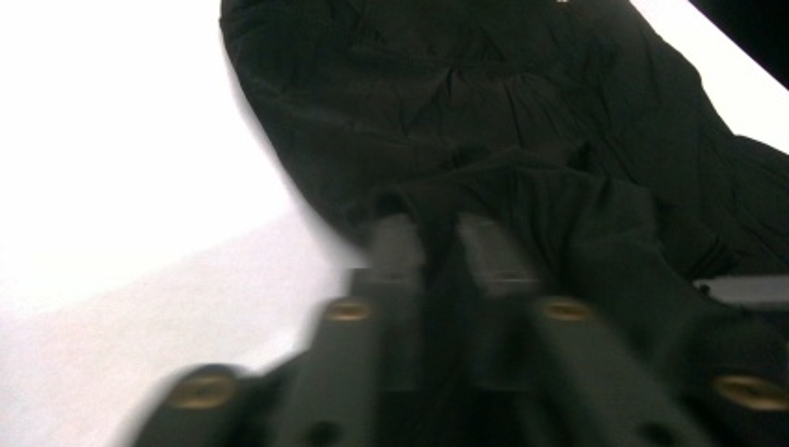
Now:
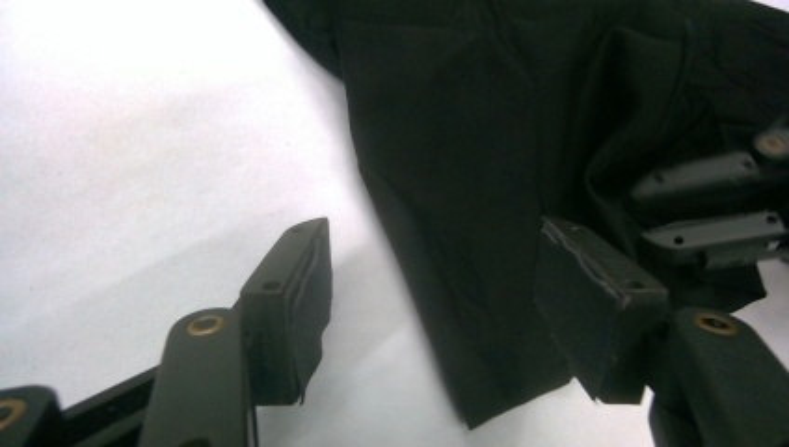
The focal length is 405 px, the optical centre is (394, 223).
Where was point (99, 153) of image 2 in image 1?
[81, 375]
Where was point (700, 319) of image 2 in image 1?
on the gripper
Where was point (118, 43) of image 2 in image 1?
[119, 223]
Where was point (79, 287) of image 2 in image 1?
out of view
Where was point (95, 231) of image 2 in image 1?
out of view
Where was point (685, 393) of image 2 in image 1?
on the gripper
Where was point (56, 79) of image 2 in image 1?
[45, 275]
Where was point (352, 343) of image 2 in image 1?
out of view
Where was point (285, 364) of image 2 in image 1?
on the gripper
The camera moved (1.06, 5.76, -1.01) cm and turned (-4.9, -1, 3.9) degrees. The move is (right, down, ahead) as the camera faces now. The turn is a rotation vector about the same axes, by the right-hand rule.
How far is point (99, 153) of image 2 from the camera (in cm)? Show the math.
Same point in image 1: (81, 375)
Lens distortion: small
Without the rotation = (81, 375) rotated by (4.9, 1, -3.9) degrees = (110, 355)
Shift in y = 355 - 153 = 202 px
Pixels from centre = 355 - 223 = 132 px
Depth = (focal length × move down - pixels from centre × move ahead) / shift = (405 × 5.76 - 132 × (-1.01)) / 202 = (2332.8 - (-133.32)) / 202 = 2466.12 / 202 = 12.2 cm
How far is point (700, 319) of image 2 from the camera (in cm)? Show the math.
Same point in image 1: it moves with the camera, so can't triangulate
Depth ≈ 6.2 cm
